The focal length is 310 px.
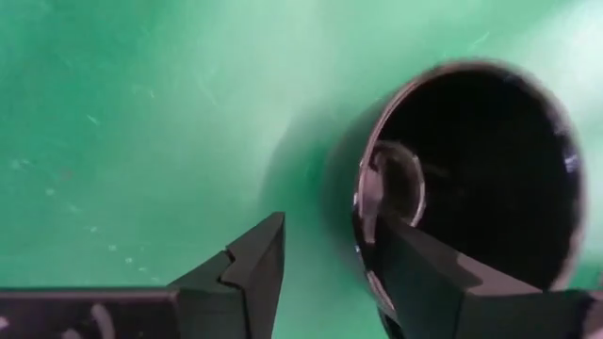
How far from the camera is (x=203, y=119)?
182 millimetres

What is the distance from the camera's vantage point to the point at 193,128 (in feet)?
0.59

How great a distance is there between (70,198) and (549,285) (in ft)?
0.75

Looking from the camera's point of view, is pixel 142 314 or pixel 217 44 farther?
pixel 217 44

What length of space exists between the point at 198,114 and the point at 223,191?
0.159 feet

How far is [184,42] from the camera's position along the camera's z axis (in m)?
0.18

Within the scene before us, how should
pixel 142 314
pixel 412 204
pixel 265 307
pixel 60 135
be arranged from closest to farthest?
pixel 142 314 < pixel 265 307 < pixel 60 135 < pixel 412 204

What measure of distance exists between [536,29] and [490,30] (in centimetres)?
4.5

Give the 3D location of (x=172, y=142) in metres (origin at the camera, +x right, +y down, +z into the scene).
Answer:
(-0.076, -0.017, 0.176)

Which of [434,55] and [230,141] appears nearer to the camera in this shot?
[230,141]

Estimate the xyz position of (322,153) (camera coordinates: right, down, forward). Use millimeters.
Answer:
(12, -13, 205)

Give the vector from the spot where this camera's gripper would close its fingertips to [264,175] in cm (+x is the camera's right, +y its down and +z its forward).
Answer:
(-3.5, -1.7, 8.4)

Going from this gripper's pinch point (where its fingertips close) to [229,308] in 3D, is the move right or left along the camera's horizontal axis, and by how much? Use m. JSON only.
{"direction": "left", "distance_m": 0.023}

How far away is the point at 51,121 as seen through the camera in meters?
0.16

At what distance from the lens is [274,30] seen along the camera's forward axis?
0.20 metres

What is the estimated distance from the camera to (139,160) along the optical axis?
0.17m

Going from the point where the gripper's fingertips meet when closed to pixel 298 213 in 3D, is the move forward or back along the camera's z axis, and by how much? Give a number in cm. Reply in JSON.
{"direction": "forward", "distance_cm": 9.0}

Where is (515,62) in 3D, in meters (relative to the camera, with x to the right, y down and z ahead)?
(0.178, -0.093, 0.254)

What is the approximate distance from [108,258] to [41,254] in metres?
0.03

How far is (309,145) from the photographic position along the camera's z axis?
0.665 ft

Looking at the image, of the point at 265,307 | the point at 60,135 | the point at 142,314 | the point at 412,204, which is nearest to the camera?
the point at 142,314

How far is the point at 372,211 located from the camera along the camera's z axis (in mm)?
196

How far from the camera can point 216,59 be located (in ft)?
0.60

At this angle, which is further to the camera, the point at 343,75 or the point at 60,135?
the point at 343,75

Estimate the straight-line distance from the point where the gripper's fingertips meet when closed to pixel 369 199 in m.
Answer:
0.09

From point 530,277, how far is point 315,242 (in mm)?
117
